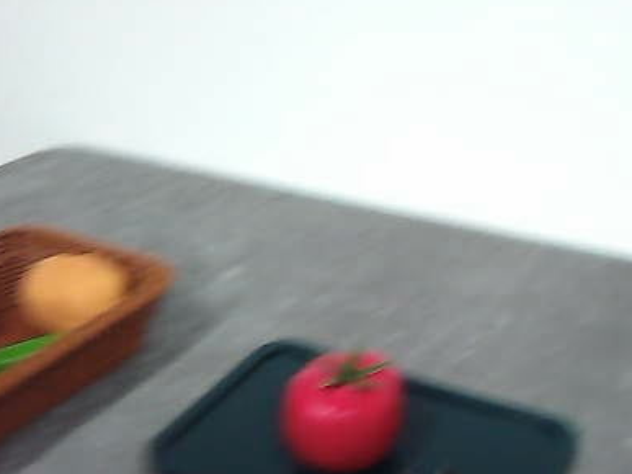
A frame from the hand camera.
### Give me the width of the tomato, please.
Somewhere near 7.6 cm.

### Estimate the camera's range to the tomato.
The tomato sits about 45.1 cm away.

